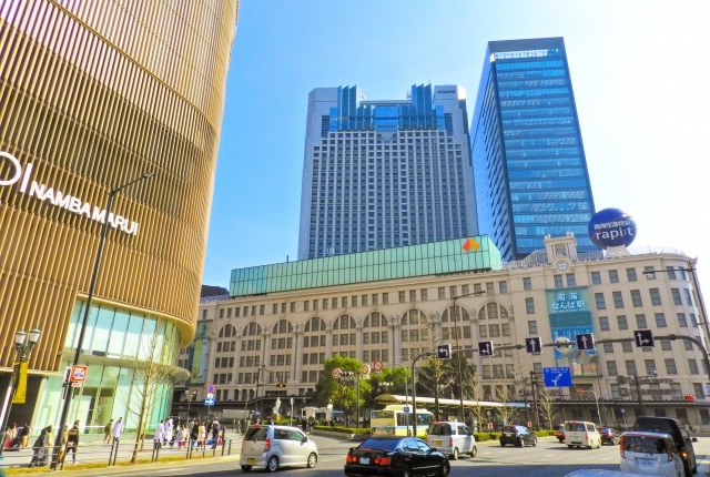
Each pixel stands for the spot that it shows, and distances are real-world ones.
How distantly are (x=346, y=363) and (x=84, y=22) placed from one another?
48.3 metres

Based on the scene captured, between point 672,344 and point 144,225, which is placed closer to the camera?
point 144,225

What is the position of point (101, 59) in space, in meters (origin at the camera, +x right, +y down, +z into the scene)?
(-19.48, -13.77, 34.59)

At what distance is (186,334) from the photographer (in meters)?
42.3

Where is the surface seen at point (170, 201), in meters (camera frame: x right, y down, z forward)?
(-15.51, -3.12, 37.81)

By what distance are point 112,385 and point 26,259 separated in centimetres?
1149

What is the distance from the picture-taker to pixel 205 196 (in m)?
43.1

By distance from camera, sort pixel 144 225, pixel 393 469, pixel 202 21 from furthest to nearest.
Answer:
pixel 202 21 → pixel 144 225 → pixel 393 469

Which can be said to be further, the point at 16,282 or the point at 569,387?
the point at 569,387

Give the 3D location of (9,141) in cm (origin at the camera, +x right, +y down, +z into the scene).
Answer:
(-2130, -598, 2775)

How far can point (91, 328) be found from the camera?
3178cm

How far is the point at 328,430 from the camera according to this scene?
47156 millimetres

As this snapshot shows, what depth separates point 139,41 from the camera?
125 feet

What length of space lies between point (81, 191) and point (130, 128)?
7217mm

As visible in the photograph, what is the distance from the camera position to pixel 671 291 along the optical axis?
73500 millimetres

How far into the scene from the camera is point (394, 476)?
1395 cm

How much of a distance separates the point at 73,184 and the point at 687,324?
84.1 m

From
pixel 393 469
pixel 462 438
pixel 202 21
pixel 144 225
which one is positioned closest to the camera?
pixel 393 469

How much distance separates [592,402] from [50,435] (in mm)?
70831

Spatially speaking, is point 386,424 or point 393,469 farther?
point 386,424

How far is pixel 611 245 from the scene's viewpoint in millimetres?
75812

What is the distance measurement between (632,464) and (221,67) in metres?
48.7

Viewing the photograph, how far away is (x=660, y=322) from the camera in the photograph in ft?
237
